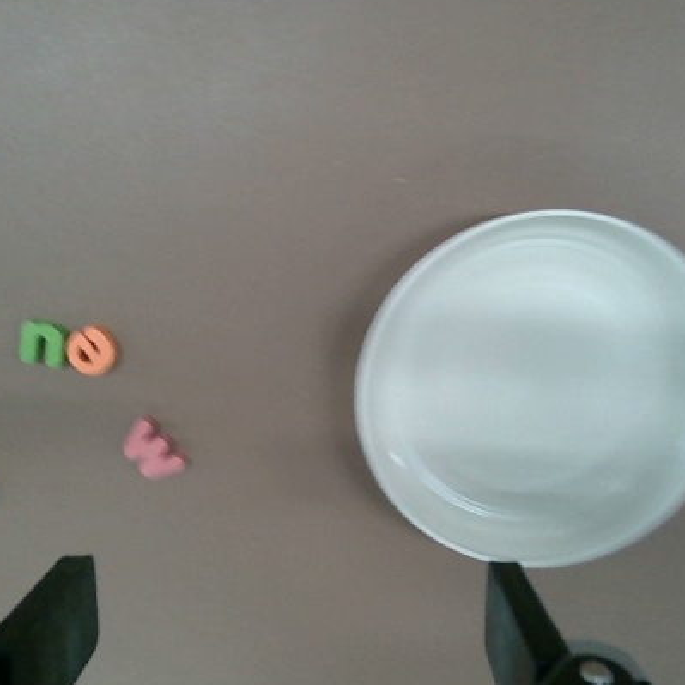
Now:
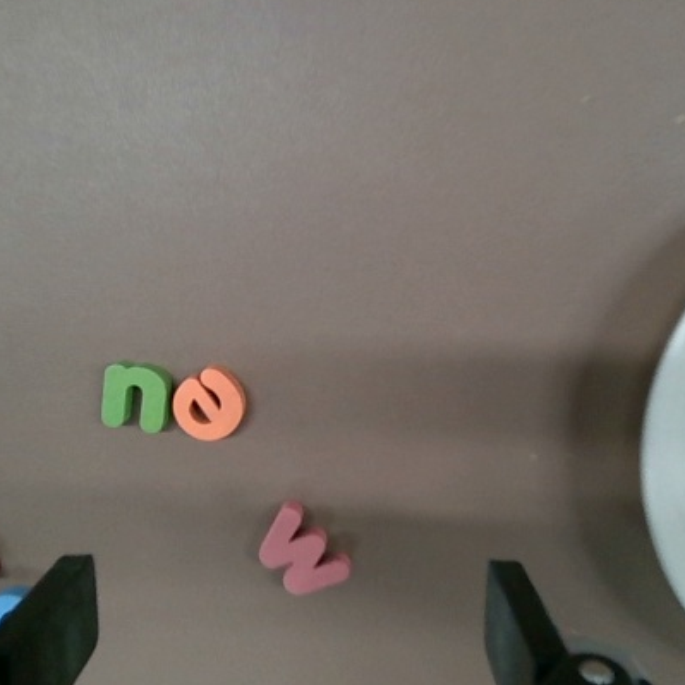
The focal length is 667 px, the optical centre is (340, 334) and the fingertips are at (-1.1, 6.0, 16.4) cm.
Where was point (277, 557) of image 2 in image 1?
[136, 452]
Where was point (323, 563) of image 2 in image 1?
[168, 458]
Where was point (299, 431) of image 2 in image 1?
[152, 371]
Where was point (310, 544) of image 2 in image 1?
[158, 445]
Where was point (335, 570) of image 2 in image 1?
[176, 463]
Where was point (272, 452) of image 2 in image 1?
[133, 384]
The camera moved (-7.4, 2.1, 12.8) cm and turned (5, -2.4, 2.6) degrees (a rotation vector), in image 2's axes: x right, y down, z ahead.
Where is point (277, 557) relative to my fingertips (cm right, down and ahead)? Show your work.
Match in image 1: (136, 452)
Lens distortion: small
With the camera's turn undone = (136, 452) rotated by (-5, 2.4, -2.6) degrees = (169, 520)
Disparity in x = 169 - 277 = -108 px
Pixels from centre = 169 - 340 = -171 px
Depth = (focal length * move right - pixels from centre * move ahead) / disparity = (667 * (-7.4) - (-171) * 12.8) / (-108) = (-4935.8 - (-2188.8)) / (-108) = -2747 / (-108) = 25.4 cm
Right of the camera = (x - centre x) * depth / focal length = (277 - 340) * 25.4 / 667 = -2.4 cm
Down from the camera = (y - centre y) * depth / focal length = (557 - 334) * 25.4 / 667 = 8.5 cm
From the fingertips = (right, down, depth) - fingertips = (-2.4, 8.5, 25.4) - (-1.1, 6.0, 16.4) = (-1.3, 2.5, 9.0) cm
If I closed now, would that point be between the fingertips? no
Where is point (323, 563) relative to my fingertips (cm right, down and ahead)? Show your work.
Match in image 1: (168, 458)
Lens distortion: small
With the camera's turn undone = (168, 458) rotated by (-5, 2.4, -2.6) degrees = (201, 525)
Disparity in x = 201 - 323 = -122 px
Pixels from centre = 201 - 340 = -139 px
Depth = (focal length * move right - pixels from centre * move ahead) / disparity = (667 * (-7.4) - (-139) * 12.8) / (-122) = (-4935.8 - (-1779.2)) / (-122) = -3156.6 / (-122) = 25.9 cm
Right of the camera = (x - centre x) * depth / focal length = (323 - 340) * 25.9 / 667 = -0.7 cm
Down from the camera = (y - centre y) * depth / focal length = (563 - 334) * 25.9 / 667 = 8.9 cm
From the fingertips = (right, down, depth) - fingertips = (-0.7, 8.9, 25.9) - (-1.1, 6.0, 16.4) = (0.4, 2.9, 9.5) cm
If I closed now, would that point be between the fingertips? no
